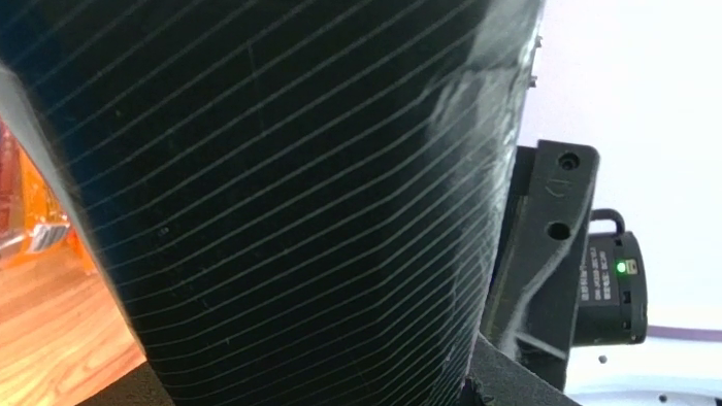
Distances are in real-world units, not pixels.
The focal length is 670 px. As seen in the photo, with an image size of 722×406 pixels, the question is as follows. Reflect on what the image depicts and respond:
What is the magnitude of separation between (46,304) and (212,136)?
0.339 m

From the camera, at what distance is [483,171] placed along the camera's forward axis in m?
0.065

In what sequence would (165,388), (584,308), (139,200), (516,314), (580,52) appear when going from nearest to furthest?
(139,200), (165,388), (516,314), (584,308), (580,52)

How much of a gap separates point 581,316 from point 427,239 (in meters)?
0.267

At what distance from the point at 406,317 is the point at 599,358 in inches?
15.25

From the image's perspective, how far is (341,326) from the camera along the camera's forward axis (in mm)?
73

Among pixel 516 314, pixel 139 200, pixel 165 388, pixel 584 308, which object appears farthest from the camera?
pixel 584 308

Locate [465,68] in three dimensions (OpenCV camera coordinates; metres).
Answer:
(0.008, -0.011, 0.055)

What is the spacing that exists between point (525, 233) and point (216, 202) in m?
0.186

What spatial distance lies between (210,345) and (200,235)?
0.056ft

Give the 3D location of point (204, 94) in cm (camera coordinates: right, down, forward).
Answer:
(-1.3, -0.9, 5.3)

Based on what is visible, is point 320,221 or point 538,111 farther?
point 538,111

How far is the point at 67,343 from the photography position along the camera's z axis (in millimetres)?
359

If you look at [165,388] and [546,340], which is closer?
[165,388]

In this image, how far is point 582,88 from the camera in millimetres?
744

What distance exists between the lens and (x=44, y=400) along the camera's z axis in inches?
13.29

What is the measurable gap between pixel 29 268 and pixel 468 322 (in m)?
0.323

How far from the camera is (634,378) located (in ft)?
1.398

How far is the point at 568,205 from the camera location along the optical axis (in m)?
0.240

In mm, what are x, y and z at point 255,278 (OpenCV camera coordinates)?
(-11, 8, 67)

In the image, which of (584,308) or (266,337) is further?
(584,308)

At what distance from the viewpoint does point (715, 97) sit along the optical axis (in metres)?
0.712

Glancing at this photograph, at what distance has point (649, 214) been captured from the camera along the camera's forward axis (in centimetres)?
76.2
